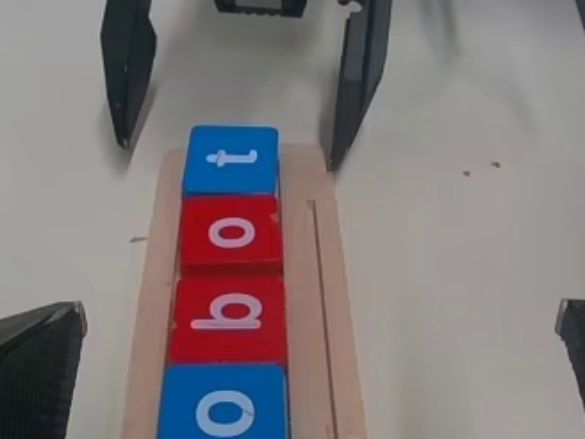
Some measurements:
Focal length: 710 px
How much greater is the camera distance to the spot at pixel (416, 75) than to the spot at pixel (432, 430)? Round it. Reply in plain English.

Behind the spot at pixel (432, 430), at a greater camera distance, sits the spot at pixel (416, 75), by 13 cm.

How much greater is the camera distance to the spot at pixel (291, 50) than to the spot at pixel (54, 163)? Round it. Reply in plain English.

Behind the spot at pixel (54, 163), at a greater camera distance, sits the spot at pixel (291, 50), by 6 cm.

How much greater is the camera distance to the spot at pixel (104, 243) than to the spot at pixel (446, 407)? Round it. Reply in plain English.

Behind the spot at pixel (446, 407), at a greater camera distance, sits the spot at pixel (104, 243), by 4 cm.

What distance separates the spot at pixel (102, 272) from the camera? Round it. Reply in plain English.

The spot at pixel (102, 272) lies at roughly 23 cm from the camera.

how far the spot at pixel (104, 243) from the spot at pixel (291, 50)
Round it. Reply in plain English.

Between the spot at pixel (104, 243) and the spot at pixel (291, 50), the distance is 14 cm.

